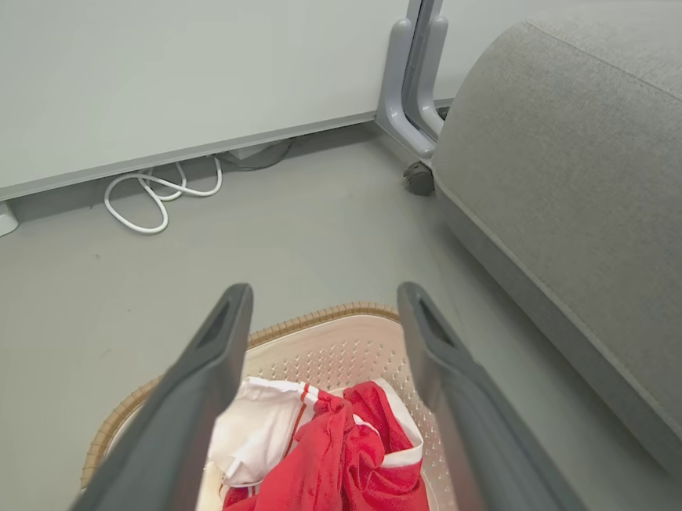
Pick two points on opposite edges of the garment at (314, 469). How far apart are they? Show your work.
Real size ≈ 17.3 cm
Opposite edges: (223, 469), (420, 469)
Apparent size = 420 − 223 = 197 px
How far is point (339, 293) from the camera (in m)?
0.56
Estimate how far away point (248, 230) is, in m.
0.63
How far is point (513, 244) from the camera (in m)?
0.46
